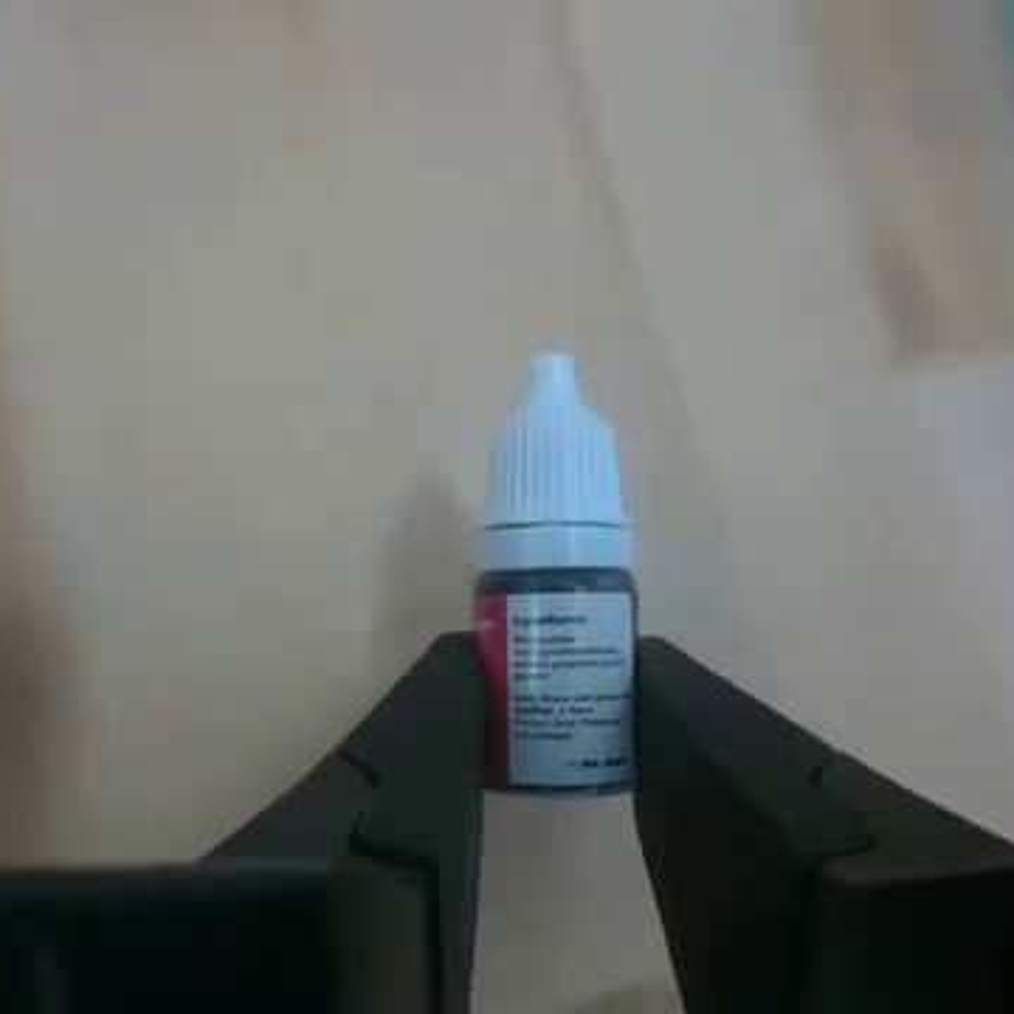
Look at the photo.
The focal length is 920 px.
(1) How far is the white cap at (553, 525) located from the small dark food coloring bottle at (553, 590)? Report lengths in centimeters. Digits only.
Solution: 0.7
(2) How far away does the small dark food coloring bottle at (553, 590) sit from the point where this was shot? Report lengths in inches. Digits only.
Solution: 3.8
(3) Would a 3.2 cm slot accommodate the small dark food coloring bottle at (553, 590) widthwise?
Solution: Yes
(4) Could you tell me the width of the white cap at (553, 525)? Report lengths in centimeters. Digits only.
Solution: 1.4
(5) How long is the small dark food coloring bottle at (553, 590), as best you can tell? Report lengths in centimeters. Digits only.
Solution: 4.8
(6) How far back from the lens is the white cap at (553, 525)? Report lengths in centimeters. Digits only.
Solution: 9.8
